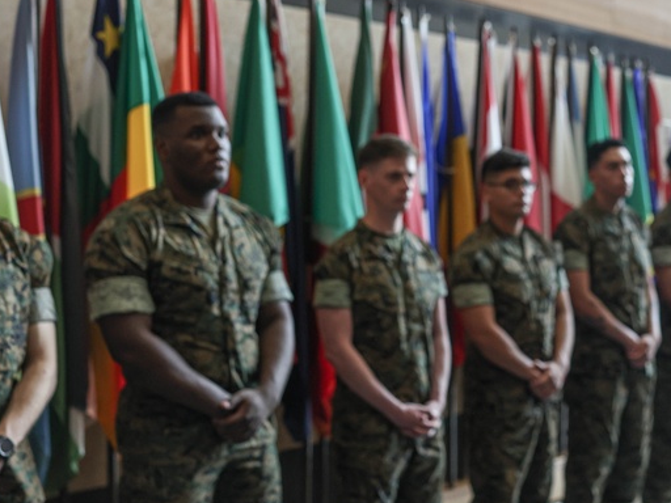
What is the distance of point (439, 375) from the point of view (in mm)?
2834

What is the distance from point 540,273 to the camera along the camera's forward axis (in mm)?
3192

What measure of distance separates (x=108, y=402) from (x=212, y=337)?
0.71 metres

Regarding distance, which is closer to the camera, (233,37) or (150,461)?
(150,461)

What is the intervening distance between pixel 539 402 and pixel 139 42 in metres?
1.64

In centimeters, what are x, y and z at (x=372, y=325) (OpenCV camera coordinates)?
(10, 20, 277)

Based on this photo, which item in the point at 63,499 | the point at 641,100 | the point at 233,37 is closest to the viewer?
the point at 63,499

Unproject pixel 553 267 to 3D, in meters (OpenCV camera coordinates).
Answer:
(0.71, 0.05, 3.25)

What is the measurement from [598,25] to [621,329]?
217cm

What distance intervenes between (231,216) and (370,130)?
132 centimetres

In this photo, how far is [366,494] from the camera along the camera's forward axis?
2686 mm

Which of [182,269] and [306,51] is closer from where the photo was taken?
[182,269]

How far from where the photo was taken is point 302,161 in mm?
3577

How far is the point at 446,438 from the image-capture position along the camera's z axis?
414 cm

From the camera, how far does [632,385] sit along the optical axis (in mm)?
3626

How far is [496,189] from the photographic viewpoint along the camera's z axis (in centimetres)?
319

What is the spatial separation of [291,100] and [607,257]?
127 centimetres

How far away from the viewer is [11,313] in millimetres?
2093

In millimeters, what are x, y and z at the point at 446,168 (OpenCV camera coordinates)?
(440, -329, 3964)

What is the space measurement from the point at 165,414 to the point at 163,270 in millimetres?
327

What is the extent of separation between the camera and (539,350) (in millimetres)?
3138

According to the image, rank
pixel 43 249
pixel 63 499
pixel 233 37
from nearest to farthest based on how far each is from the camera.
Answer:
pixel 43 249, pixel 63 499, pixel 233 37

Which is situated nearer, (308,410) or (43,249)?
(43,249)
